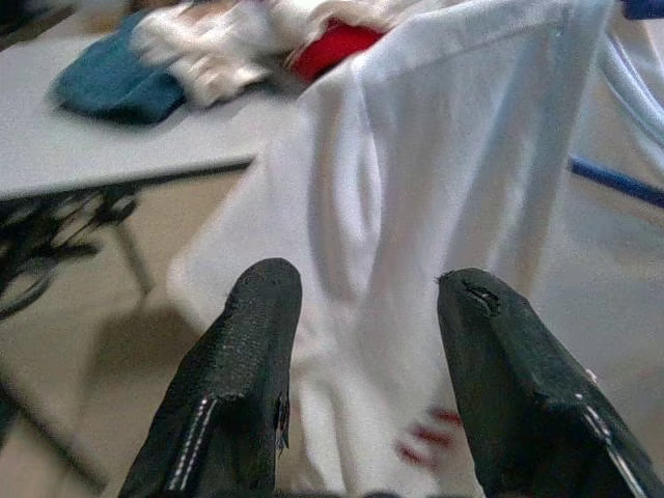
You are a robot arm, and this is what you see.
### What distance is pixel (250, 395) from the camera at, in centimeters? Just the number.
6.1

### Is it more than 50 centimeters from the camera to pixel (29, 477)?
Yes.

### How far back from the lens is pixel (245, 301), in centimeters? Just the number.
7.6

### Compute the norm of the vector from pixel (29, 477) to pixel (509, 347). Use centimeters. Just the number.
113.6

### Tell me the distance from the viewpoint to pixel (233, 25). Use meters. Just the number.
0.522

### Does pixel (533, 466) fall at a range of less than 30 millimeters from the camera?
No.

